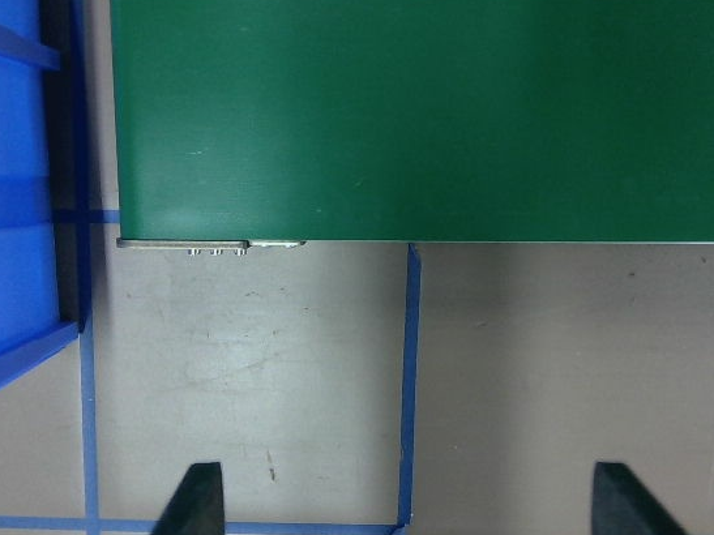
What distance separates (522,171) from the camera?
36.4cm

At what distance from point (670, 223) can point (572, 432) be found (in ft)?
0.598

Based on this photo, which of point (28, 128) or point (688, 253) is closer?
point (28, 128)

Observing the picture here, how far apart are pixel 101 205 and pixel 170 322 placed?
98mm

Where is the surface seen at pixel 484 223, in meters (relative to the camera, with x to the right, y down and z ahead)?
(0.078, -0.027, 0.367)

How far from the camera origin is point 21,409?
46.1 cm

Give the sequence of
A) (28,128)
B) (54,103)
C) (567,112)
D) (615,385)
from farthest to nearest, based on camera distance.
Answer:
(615,385)
(54,103)
(28,128)
(567,112)

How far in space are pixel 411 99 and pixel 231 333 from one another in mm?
216

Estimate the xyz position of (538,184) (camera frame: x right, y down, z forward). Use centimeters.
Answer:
(11.0, -5.0, 36.5)

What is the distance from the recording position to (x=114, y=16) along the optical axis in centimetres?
35.1

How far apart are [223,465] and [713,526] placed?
0.386 m

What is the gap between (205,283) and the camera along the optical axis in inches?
17.55

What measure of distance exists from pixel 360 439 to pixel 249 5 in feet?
1.023

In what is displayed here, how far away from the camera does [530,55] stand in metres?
0.355

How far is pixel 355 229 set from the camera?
1.206ft

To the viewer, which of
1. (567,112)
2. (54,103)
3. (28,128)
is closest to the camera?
(567,112)

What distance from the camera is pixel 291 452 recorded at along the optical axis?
465 mm

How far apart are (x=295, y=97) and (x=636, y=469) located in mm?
376

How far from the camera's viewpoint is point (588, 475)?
468 mm

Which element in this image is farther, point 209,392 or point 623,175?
point 209,392

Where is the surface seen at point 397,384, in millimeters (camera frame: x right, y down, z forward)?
(30, 88, 457)

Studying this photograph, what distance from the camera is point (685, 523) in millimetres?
473

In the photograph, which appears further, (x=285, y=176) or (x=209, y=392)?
(x=209, y=392)
